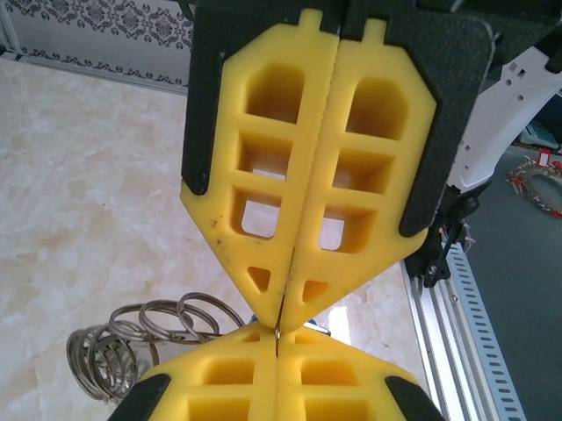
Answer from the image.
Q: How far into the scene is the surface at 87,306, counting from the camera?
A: ~39.3 cm
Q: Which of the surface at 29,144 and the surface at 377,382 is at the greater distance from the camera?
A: the surface at 29,144
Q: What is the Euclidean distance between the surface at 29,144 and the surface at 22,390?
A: ~34.3 cm
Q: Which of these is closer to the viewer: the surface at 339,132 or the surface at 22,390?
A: the surface at 339,132
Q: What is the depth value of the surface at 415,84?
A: ~6.3 cm
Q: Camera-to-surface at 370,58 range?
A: ~6.2 cm
